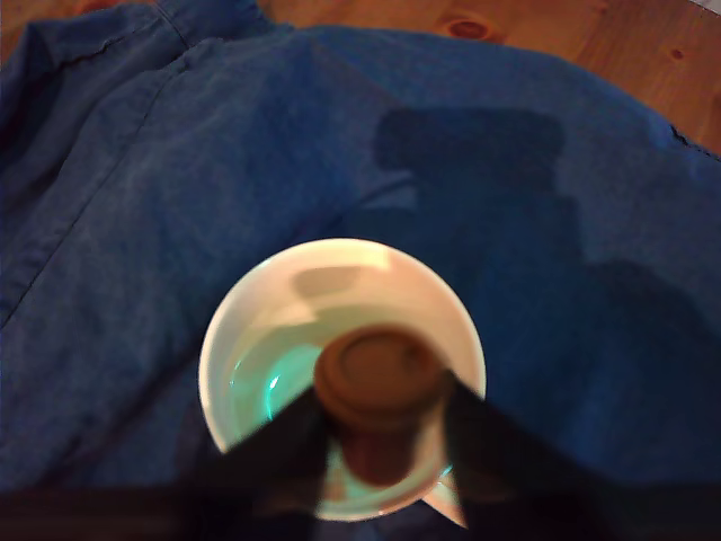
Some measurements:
Please identify which of the point at (25, 193) and the point at (685, 117) is nearest the camera.
Answer: point at (25, 193)
Length of the straight line joining the point at (685, 117) and the point at (528, 136) in centimetres? Just the number.
Answer: 13.9
Tell me the distance from the camera to the point at (92, 159). Report lengths in centimetres. Just the number.
Answer: 21.8
Given 6 centimetres, is the point at (366, 497) nearer the camera than that?
Answer: No
How far is the point at (112, 144) from where the picture was taken in centimetres? Just the number.
Answer: 21.9
What's the z-distance of the point at (528, 136) from the camera in centimetres? Just the number.
Answer: 27.1
